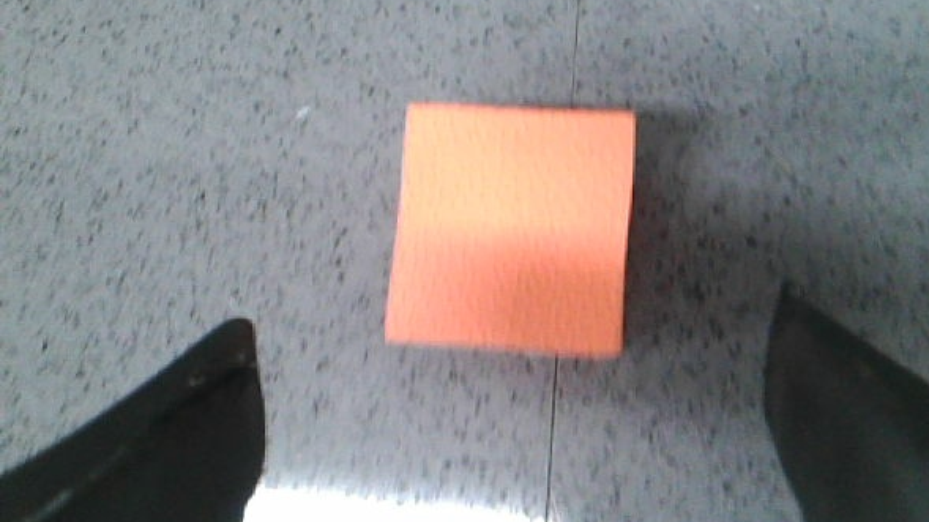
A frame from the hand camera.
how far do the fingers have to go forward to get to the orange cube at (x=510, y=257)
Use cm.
7.5 cm from the fingertips.

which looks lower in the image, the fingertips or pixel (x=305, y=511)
Pixel (x=305, y=511) is lower in the image.

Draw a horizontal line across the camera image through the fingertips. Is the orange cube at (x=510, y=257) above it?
Yes.

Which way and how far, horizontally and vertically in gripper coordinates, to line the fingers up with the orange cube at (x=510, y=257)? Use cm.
It's 0.1 cm left and 2.2 cm down in the gripper's frame.

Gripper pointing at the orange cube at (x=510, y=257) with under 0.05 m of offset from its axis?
Yes

